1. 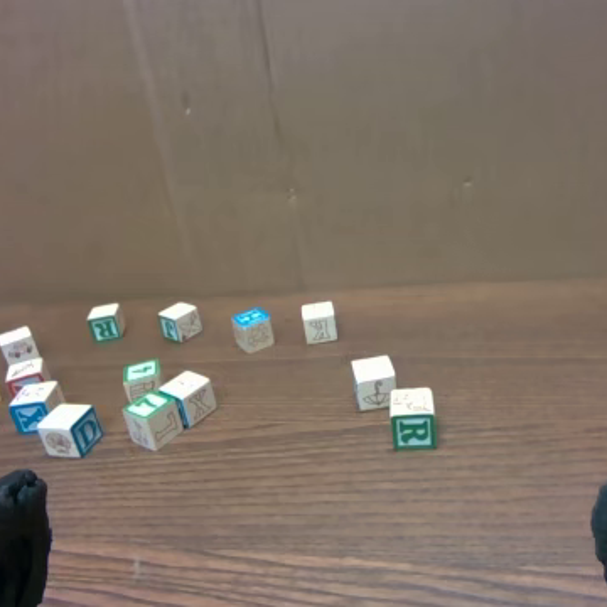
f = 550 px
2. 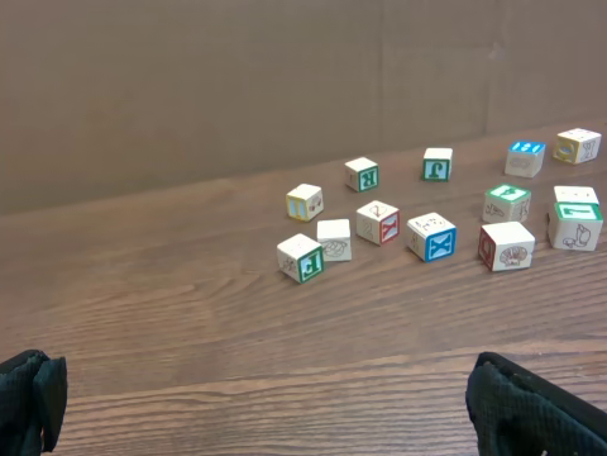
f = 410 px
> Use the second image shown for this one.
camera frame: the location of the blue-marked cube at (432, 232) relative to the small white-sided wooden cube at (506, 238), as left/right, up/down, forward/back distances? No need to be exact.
left by 5 cm, up by 1 cm, forward by 3 cm
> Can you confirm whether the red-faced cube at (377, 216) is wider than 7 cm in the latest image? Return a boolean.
false
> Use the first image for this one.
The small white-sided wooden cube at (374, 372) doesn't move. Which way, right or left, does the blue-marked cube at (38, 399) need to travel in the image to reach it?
right
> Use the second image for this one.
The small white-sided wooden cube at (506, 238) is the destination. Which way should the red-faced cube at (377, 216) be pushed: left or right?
right
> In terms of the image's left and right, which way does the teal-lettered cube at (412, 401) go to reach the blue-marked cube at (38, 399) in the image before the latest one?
left
